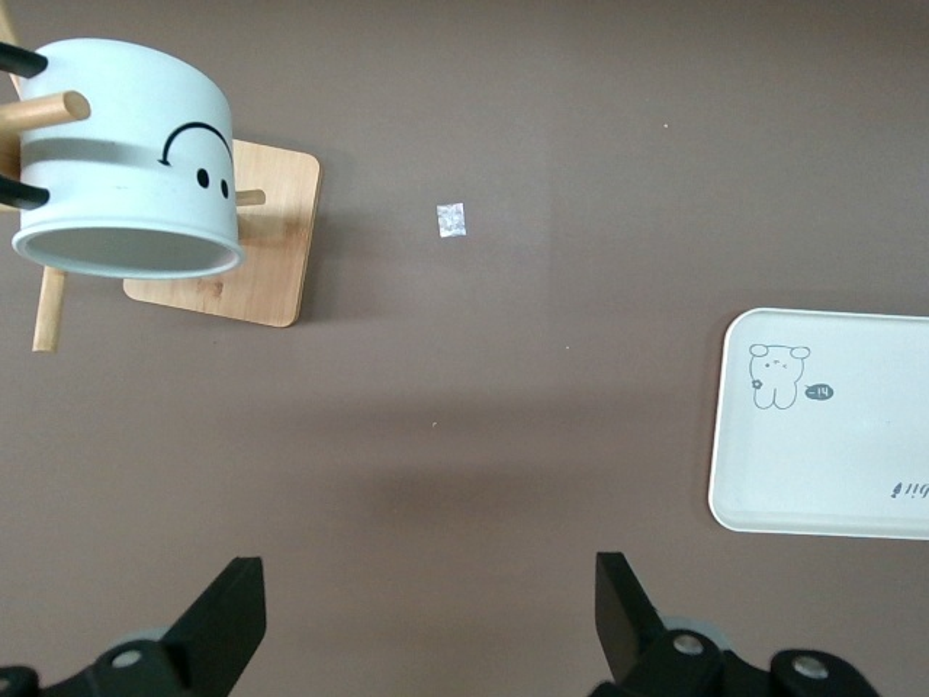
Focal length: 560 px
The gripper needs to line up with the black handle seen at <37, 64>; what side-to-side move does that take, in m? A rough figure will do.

left: 0.17

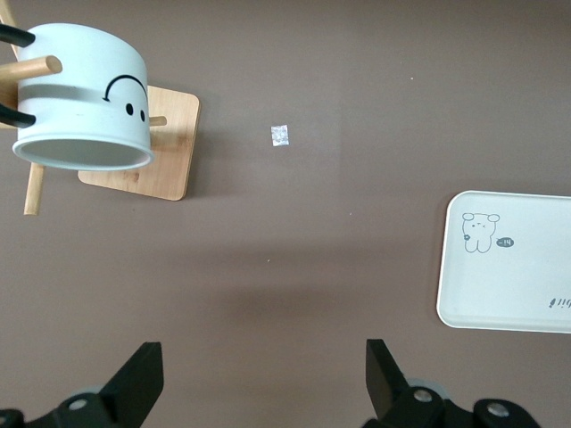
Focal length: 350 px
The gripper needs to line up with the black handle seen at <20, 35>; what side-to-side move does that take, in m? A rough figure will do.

left: 0.17

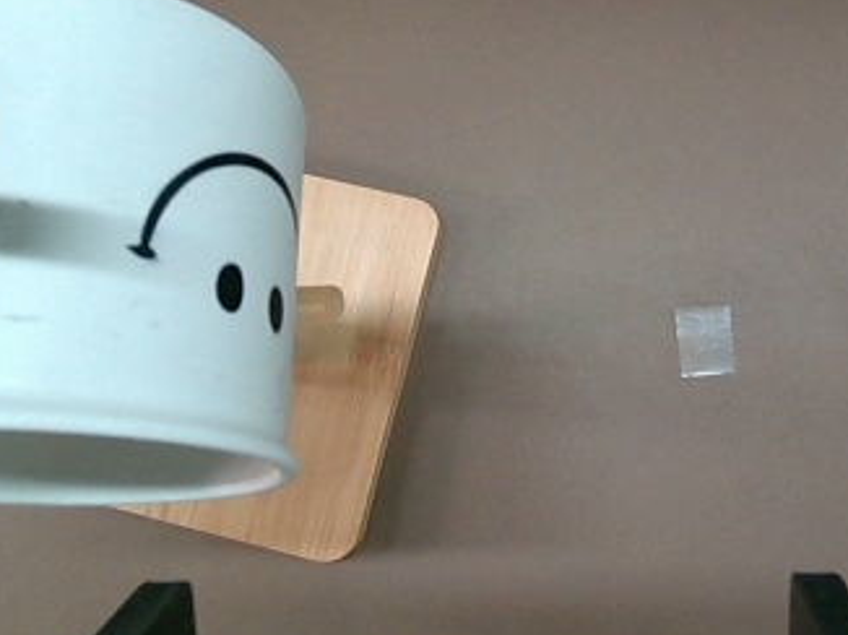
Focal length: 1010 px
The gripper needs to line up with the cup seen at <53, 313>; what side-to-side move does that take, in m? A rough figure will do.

left: 0.07

